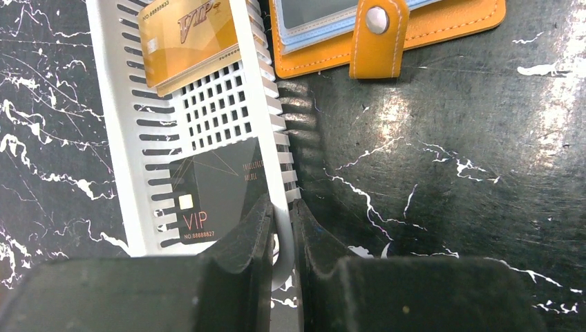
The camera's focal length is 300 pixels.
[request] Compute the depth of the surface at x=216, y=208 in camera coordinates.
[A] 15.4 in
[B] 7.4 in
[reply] B
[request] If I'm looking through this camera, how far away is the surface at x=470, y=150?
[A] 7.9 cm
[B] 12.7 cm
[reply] B
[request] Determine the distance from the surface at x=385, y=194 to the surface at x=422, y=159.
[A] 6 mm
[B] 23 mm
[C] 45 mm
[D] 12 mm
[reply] B
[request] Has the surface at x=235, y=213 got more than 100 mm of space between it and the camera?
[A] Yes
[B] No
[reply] A
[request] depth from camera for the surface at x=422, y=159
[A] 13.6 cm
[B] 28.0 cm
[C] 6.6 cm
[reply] A
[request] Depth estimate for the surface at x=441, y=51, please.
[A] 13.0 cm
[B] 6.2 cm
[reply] A
